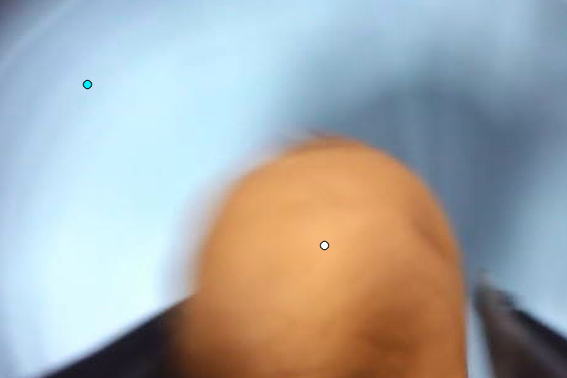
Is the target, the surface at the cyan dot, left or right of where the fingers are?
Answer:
left
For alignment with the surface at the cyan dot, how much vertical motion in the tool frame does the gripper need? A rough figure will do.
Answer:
up: 2 inches
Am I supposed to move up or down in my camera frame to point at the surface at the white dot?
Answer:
up
